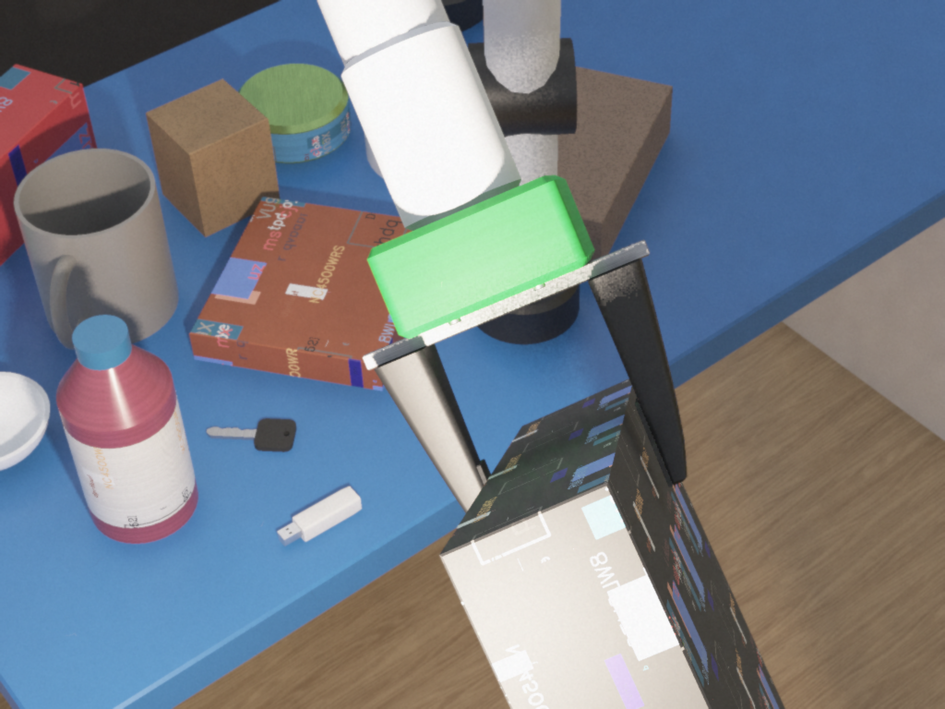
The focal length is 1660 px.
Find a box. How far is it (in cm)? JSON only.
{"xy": [213, 156], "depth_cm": 113.4}
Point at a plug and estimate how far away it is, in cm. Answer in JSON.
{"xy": [321, 516], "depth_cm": 97.6}
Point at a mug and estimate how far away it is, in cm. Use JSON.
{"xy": [102, 260], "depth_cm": 104.5}
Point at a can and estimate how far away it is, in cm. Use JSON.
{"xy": [301, 110], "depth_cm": 121.7}
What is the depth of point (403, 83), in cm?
60.8
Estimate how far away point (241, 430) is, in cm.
103.8
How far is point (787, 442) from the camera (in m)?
2.059
